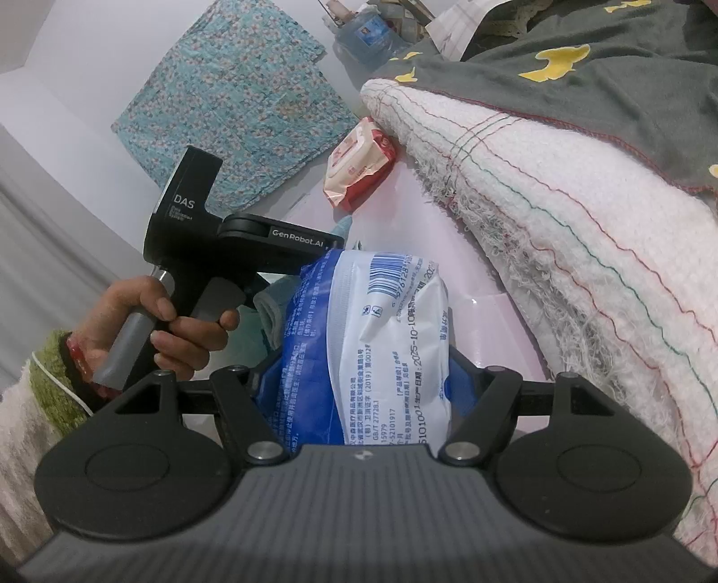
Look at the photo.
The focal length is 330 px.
Is the frayed white towel @ (561,233) nearer to the camera than pixel (183,218), or the other way round? Tell me briefly.

The frayed white towel @ (561,233), I think.

Farther one, the teal floral cloth @ (234,99) or pixel (215,284)? Tell me briefly.

It would be the teal floral cloth @ (234,99).

Which is nearest the camera out of pixel (138,74) and pixel (491,32)? Tell me briefly.

Pixel (491,32) is closer to the camera.

Which object, pixel (616,135) or pixel (131,377), has more distance to the camera? Tell me briefly.

My answer is pixel (131,377).

How far away does pixel (607,230) sit from the point where this was shot? Round it. Tell me briefly.

5 inches, roughly.

